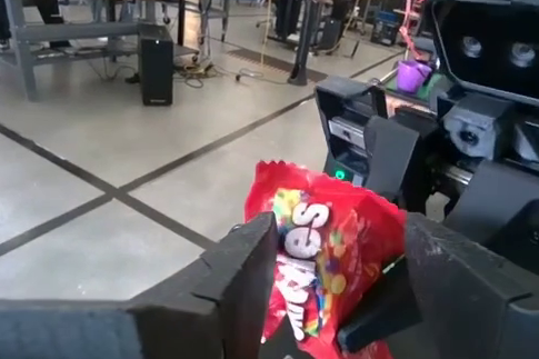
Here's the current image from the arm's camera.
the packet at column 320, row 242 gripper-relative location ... Left 0.3 in / down 0.1 in / back 0.2 in.
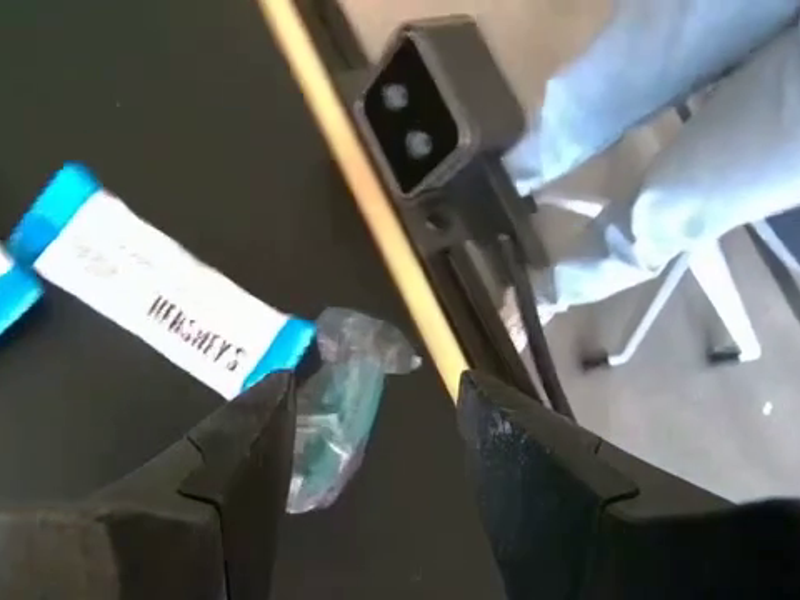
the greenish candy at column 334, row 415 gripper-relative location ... Left 0.4 in / down 1.2 in / forward 1.7 in.
